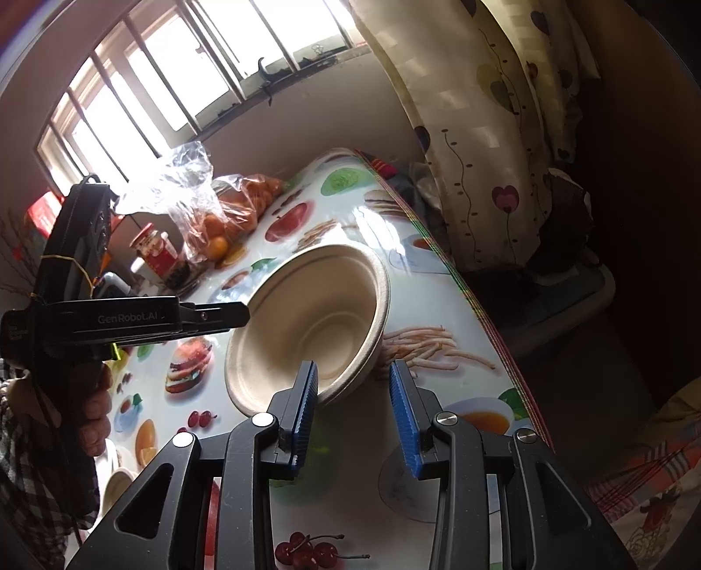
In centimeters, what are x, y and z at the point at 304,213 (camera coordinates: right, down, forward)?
(-6.6, -12.4, 38.0)

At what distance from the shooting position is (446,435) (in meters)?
0.070

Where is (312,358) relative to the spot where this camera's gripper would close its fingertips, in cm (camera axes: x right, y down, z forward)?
(-2.9, 1.0, 7.2)

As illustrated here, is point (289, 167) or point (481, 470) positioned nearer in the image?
point (481, 470)

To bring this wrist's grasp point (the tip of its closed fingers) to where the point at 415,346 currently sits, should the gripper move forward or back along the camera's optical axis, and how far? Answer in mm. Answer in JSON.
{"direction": "forward", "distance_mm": 39}

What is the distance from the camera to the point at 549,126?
16.75 inches

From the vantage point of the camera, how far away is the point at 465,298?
7.19 inches

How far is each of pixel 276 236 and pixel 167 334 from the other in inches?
11.38

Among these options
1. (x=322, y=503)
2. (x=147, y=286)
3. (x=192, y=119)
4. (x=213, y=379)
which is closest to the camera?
(x=322, y=503)

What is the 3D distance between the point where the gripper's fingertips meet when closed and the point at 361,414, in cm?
4.6

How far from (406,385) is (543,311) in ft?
1.699

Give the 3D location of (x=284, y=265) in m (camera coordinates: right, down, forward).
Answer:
(-0.052, -0.026, 0.209)

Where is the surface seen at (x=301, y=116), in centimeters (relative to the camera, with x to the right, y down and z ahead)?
(-11.0, -40.9, 50.2)

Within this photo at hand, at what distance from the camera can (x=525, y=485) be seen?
4.6 cm

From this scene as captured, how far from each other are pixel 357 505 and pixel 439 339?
11.4 centimetres

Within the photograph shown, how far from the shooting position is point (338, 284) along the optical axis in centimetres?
20.0

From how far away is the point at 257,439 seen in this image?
0.223ft

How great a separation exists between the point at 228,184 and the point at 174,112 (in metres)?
0.399

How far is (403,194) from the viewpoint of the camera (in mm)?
533

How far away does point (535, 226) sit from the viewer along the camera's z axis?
0.316 meters

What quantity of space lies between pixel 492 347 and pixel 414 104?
345mm

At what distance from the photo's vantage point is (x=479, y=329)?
0.532 ft

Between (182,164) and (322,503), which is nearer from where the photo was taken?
(322,503)

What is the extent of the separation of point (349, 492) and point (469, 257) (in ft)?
1.253

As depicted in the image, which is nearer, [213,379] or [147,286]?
[213,379]

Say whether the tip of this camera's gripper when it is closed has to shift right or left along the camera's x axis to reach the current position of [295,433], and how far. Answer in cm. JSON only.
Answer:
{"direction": "left", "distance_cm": 1.8}

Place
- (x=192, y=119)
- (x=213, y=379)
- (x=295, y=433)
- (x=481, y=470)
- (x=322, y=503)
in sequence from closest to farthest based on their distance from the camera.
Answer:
1. (x=481, y=470)
2. (x=295, y=433)
3. (x=322, y=503)
4. (x=213, y=379)
5. (x=192, y=119)
